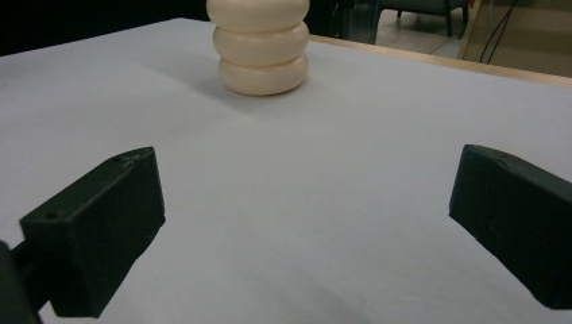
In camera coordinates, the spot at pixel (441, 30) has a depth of 303.1 cm.
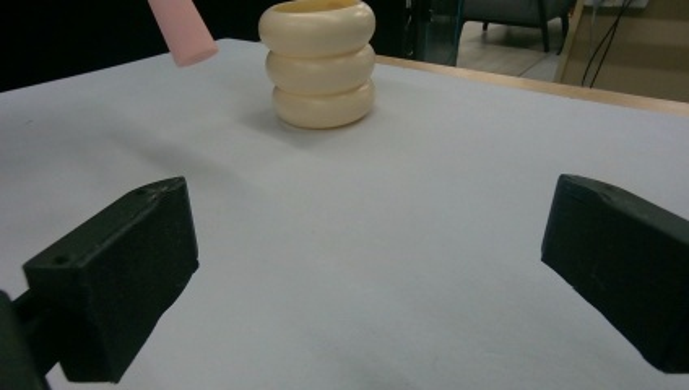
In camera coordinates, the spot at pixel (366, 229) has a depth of 21.6 cm.
